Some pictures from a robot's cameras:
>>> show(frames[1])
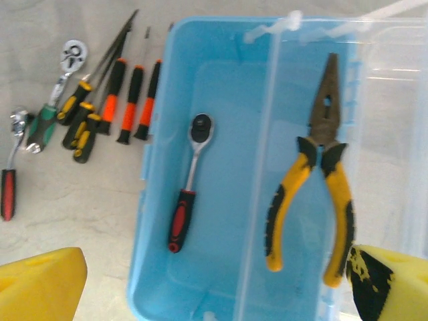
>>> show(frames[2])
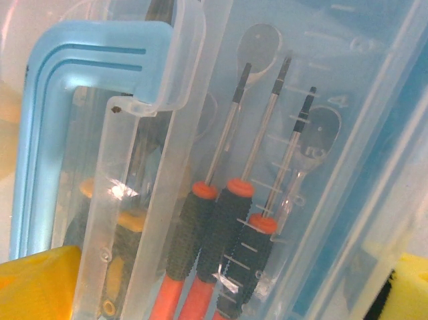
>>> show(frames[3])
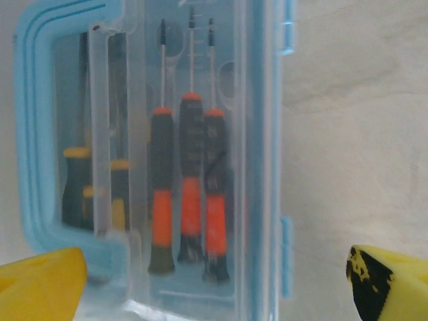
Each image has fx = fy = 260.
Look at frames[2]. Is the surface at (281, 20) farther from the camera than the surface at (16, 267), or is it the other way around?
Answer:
The surface at (281, 20)
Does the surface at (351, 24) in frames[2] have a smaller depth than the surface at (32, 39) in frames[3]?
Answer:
No
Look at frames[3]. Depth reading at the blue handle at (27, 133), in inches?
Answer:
Around 4.8 inches
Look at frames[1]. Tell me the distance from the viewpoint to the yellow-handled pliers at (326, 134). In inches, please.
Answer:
Around 7.3 inches
